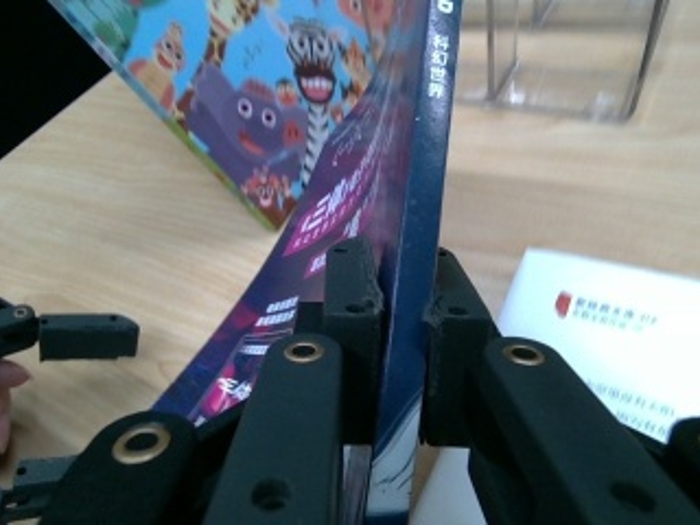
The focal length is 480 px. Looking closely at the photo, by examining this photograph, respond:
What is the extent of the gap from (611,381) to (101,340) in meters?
0.20

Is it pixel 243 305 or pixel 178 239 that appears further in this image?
pixel 178 239

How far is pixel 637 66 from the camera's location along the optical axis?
0.29 m

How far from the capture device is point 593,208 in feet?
0.77

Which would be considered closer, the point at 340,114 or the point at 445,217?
the point at 445,217

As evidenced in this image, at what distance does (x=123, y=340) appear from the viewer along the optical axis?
0.718ft

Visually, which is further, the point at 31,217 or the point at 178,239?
the point at 31,217

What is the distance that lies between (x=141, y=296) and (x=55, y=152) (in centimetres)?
23.5

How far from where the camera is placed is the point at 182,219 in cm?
31.0

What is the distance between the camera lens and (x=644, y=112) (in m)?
0.27

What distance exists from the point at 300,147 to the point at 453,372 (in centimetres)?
23.2

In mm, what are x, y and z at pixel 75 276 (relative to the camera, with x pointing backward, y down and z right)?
(-300, 9, -175)

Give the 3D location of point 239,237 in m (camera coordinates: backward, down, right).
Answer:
(-0.285, -0.015, -0.066)

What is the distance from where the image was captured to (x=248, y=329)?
0.21 meters

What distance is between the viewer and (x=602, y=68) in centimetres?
30.4

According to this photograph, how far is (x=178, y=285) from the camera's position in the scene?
0.27 m

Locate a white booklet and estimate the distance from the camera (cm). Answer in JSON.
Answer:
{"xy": [672, 329], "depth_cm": 14.9}

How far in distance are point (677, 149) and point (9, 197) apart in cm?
47.1
